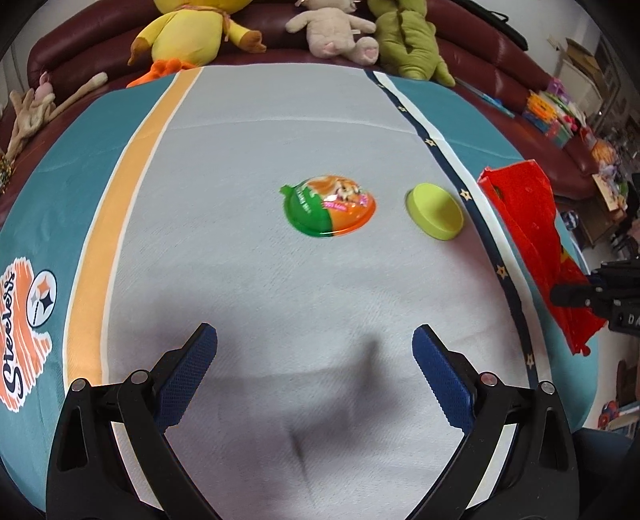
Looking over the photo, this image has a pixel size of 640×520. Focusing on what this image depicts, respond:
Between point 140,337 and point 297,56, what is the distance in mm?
720

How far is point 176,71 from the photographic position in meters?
0.37

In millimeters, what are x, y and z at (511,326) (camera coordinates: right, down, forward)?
(168, 56, 153)

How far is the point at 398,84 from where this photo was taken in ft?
1.20

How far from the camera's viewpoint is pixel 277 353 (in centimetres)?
12.8

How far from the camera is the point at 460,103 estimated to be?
0.37 metres

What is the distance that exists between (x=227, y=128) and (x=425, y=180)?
0.21m

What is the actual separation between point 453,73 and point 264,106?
1.06 meters

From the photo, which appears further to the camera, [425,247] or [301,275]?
[425,247]

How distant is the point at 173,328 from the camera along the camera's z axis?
12.6cm

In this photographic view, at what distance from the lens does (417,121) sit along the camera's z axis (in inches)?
11.32

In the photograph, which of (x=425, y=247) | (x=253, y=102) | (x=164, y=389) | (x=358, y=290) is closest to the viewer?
(x=164, y=389)

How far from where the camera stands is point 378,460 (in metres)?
0.10

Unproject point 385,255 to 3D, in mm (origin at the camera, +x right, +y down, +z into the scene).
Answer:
(51, -3, 168)

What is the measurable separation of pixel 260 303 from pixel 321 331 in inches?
1.56

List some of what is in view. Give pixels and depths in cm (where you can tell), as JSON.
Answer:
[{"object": "maroon sofa", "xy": [499, 80]}, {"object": "yellow-green round cap", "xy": [435, 215], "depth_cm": 18.3}, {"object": "tablecloth", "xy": [247, 159], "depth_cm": 19.9}]

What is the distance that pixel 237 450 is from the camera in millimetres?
98

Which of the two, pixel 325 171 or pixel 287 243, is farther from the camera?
pixel 325 171
